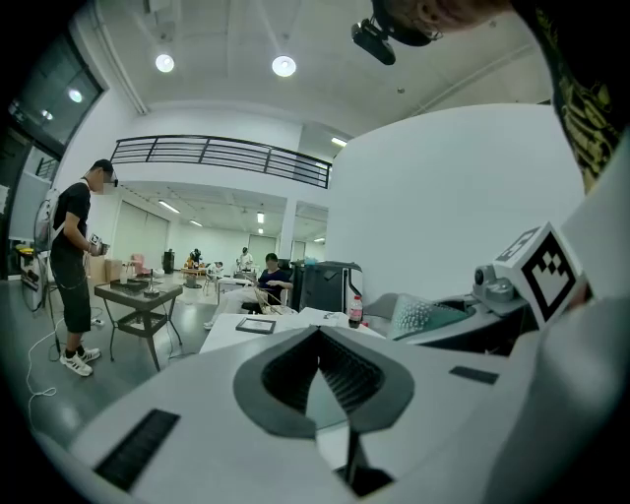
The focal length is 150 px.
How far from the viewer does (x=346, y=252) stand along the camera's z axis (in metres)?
2.423

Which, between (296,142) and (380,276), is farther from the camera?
(296,142)

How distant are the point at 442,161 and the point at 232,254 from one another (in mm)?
6698

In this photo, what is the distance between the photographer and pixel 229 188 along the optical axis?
2666 millimetres

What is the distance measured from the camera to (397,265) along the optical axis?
1480 millimetres

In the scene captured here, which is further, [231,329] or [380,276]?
[380,276]

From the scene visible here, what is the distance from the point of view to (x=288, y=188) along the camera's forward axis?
3.034 meters

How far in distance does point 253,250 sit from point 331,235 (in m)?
3.909

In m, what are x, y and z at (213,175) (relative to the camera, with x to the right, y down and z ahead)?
(-2.135, -1.622, 2.529)

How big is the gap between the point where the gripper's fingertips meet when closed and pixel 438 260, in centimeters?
143.8

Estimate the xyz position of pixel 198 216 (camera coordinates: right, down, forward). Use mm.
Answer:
(-4717, -1501, 4981)

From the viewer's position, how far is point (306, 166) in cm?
338.1

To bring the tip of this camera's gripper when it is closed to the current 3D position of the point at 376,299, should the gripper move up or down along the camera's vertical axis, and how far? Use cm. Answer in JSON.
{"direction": "down", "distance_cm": 51.0}

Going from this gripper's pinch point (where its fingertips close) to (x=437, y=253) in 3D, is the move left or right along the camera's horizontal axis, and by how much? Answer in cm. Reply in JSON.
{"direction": "right", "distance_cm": 106.8}

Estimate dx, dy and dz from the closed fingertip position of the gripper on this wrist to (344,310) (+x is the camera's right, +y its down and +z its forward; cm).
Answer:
(31.0, 58.7, 146.2)

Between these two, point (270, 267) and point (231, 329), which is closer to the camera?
point (231, 329)

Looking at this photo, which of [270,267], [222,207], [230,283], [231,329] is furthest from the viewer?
[222,207]

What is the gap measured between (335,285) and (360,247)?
2.720ft

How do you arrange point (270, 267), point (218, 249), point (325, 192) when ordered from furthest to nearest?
1. point (218, 249)
2. point (325, 192)
3. point (270, 267)

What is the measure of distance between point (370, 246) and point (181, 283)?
242.79 inches

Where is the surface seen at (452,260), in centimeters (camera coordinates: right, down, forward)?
(112.4, 5.9, 96.2)

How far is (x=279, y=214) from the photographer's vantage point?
436.3 cm

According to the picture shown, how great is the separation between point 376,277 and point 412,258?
0.533m

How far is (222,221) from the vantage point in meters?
5.348

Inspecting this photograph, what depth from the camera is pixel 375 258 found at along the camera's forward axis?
179.7 cm

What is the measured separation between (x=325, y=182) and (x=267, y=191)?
1453mm

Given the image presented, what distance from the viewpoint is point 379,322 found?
5.167 feet
